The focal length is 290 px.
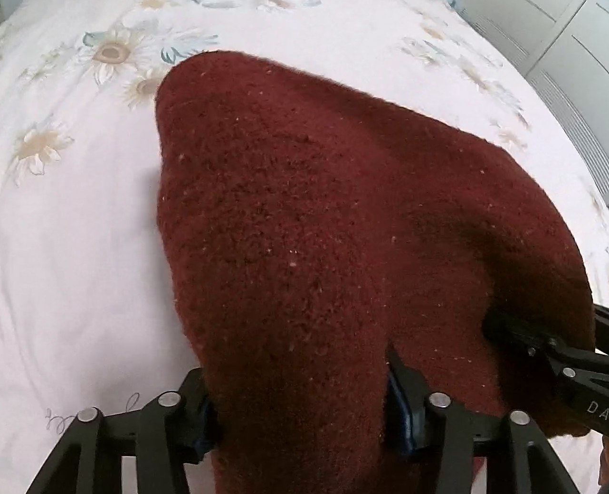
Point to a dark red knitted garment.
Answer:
(300, 230)

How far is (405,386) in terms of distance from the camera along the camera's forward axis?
0.250 feet

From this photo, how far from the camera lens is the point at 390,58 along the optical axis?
1.028ft

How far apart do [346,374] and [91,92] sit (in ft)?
0.966

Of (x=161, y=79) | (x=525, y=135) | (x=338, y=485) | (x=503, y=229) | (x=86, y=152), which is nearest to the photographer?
(x=338, y=485)

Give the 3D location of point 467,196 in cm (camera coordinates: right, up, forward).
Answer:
(9.0, 2.9, 14.1)

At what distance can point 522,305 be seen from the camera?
5.37 inches

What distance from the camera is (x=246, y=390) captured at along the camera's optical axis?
7.0cm

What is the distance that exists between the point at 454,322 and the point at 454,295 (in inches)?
0.58

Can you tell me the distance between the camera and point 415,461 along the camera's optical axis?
5.8cm

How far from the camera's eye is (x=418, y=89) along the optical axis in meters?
0.289

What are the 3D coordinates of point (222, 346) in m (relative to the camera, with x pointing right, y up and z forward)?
(-0.022, -0.027, 0.073)

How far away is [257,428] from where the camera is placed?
0.068m

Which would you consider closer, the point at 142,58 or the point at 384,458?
the point at 384,458

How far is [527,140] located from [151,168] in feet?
1.616

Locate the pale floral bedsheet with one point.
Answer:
[38, 207]

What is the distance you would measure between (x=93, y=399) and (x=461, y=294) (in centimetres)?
20.7

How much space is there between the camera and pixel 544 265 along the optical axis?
0.411 ft

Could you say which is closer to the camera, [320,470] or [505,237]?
[320,470]
